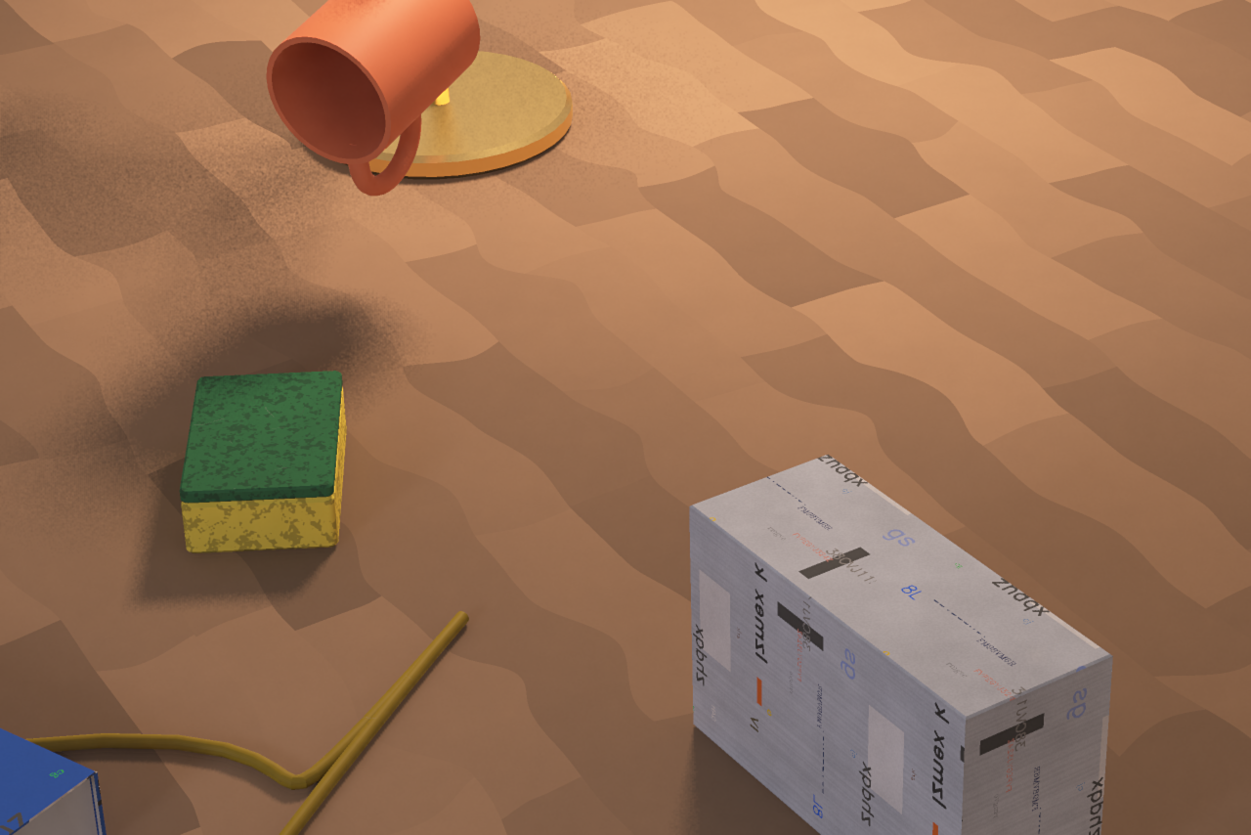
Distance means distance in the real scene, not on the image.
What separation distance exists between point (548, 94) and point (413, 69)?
10.19 inches

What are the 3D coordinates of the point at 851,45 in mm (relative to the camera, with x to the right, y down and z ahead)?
(131, -216, 1741)

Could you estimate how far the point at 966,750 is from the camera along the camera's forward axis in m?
1.011

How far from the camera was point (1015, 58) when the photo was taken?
171.9 centimetres

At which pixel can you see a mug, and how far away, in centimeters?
[395,62], 139.8 centimeters

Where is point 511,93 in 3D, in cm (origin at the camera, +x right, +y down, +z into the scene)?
(-6.3, -17.9, 166.2)

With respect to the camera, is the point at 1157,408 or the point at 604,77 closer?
the point at 1157,408

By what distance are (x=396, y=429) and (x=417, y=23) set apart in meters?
0.194

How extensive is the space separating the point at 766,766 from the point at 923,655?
12.0cm

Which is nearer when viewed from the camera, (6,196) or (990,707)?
(990,707)

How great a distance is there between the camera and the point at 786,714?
1.108 meters

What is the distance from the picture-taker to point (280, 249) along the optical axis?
5.042 ft

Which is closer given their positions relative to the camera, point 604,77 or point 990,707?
point 990,707

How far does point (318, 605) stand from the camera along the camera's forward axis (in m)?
1.255

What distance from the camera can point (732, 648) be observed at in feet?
3.703

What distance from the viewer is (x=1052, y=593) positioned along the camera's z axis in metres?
1.248

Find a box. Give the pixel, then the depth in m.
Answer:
(887, 668), 1.036 m

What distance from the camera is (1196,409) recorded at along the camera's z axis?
137.4 cm

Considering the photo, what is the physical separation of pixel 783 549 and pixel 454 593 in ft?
0.691
